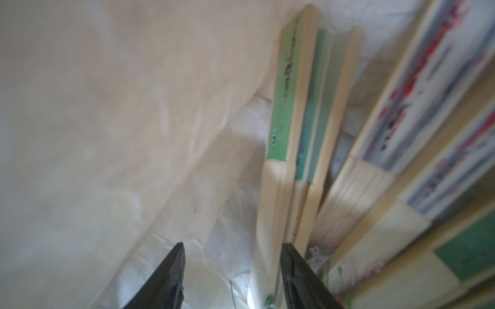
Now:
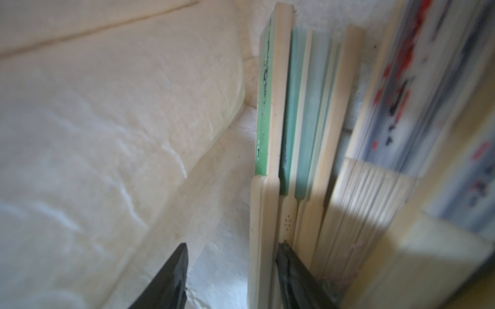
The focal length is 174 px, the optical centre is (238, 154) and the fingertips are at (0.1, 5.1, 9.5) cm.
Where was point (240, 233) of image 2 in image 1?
[245, 209]
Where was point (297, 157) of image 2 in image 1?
[312, 148]
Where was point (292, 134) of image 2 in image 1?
[310, 128]
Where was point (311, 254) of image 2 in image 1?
[311, 225]
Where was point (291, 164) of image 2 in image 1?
[307, 154]
